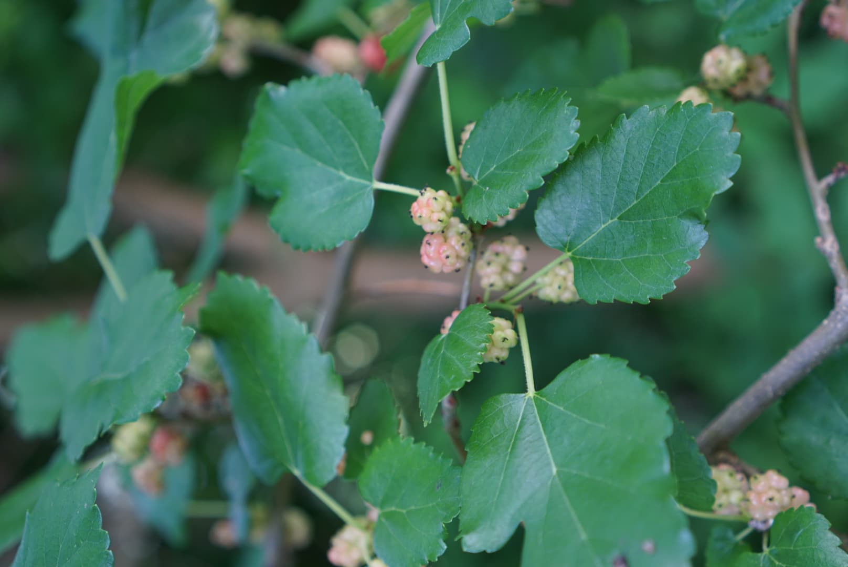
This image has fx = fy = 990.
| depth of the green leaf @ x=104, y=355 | 0.264m |
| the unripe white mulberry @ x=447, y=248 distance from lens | 0.219m |
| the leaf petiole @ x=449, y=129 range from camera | 0.227m |
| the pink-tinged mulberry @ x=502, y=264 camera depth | 0.232m |
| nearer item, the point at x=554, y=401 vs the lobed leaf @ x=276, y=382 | the point at x=554, y=401 |
